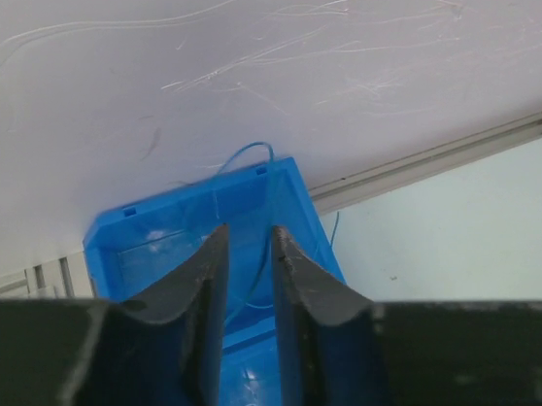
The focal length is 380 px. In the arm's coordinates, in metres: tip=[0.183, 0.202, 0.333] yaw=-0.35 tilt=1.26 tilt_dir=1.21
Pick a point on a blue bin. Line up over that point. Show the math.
Blue bin: pixel (136, 241)
Where the gripper would land: (239, 307)
Offset right in the picture ≈ -0.119 m
Offset up in the picture ≈ 0.068 m
Picture right, in the arm's axes = (cos(yaw), sin(yaw)) = (cos(-0.35), sin(-0.35)) = (0.939, -0.343)
Picture up, in the arm's axes = (-sin(yaw), cos(yaw)) = (0.343, 0.939)
Move = offset right * picture right + offset up * picture up = -0.119 * (0.939, -0.343) + 0.068 * (0.343, 0.939) = (-0.088, 0.105) m
New position = tip + move = (0.183, 0.202) + (-0.088, 0.105) = (0.095, 0.307) m
Length of the move = sqrt((-0.088)^2 + 0.105^2) = 0.137 m
Lined up before the move (within 0.02 m)? 0.137 >= 0.02, so no
